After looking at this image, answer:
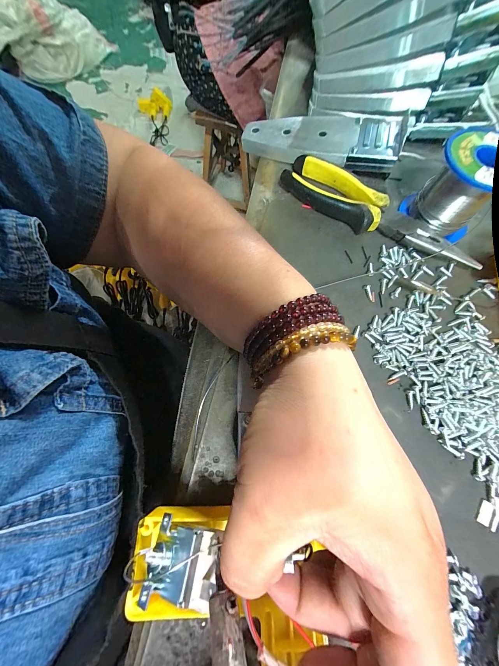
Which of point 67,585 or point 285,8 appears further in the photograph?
point 285,8

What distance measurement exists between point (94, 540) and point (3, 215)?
6.56 inches

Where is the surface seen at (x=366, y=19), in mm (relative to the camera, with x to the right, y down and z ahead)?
(109, -291, 224)

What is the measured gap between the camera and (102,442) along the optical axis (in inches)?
5.67

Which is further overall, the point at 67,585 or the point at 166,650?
the point at 166,650

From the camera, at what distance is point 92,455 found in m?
0.14

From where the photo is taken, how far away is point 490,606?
144 mm

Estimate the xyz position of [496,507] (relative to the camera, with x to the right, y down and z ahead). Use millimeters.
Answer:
(165, 117, 161)

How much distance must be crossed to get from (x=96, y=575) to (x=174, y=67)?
2072 millimetres

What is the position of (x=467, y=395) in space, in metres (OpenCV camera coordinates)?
(0.165, 0.047, 0.183)

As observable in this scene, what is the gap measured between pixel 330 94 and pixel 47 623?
464mm

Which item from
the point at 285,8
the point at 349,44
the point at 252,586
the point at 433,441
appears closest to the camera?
the point at 252,586

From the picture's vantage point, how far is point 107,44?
1245 millimetres

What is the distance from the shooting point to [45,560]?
0.11m

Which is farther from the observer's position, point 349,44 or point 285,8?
point 285,8

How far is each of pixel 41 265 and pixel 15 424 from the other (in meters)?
0.08

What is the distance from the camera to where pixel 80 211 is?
0.16 metres

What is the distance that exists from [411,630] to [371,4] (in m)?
0.41

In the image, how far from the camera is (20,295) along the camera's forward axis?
0.13 m

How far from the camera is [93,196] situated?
0.17m

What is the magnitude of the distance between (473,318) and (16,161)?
1.095 feet

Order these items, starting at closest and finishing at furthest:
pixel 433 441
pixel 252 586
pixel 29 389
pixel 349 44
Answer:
pixel 252 586 → pixel 29 389 → pixel 433 441 → pixel 349 44

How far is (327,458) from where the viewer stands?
3.11 inches
